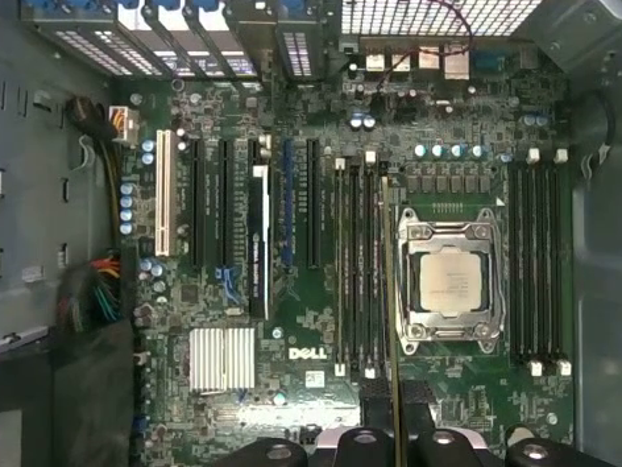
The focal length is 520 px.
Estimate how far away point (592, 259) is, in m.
0.357
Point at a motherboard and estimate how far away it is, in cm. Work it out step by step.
Location: (343, 224)
Edges: (124, 284), (569, 244)
Apparent size = √((569 - 124)² + (284 - 244)²) = 447 px
Real size ≈ 31.2 cm
Distance = focal length × real size / apparent size = 520 × 31.2 / 447 = 36.3 cm
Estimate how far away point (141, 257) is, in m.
0.360
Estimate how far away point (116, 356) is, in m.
0.314
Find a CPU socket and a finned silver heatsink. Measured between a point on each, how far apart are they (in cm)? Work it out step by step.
CPU socket: pixel (448, 284), depth ≈ 36.6 cm
Finned silver heatsink: pixel (220, 352), depth ≈ 35.6 cm
Offset in the image plane ≈ 16.4 cm
Depth offset = 36.6 - 35.6 = 1.0 cm
Straight-line distance = √(offset in the image plane² + depth offset²) = √(16.4² + 1.0²) = 16.4 cm
